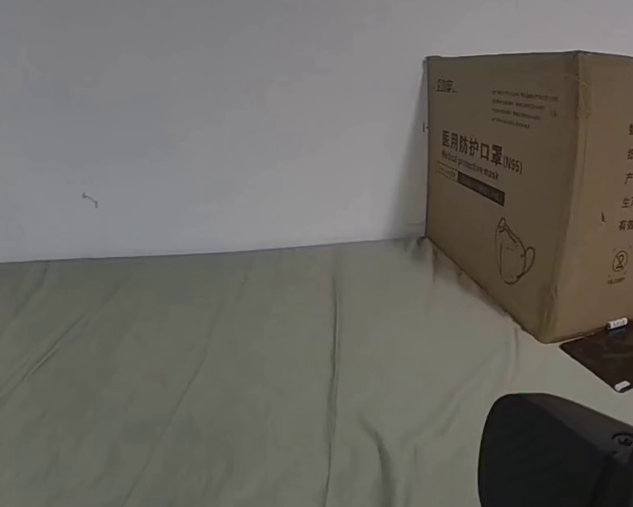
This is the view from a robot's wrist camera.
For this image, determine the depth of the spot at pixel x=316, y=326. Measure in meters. about 0.857 meters
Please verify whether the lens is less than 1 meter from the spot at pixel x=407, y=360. yep
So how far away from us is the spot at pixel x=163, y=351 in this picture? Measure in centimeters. about 75.8 centimeters
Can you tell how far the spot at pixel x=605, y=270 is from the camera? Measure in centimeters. about 75.2 centimeters
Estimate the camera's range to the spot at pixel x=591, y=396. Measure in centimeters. about 62.7 centimeters
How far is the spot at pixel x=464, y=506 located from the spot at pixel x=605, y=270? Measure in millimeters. about 509 millimeters
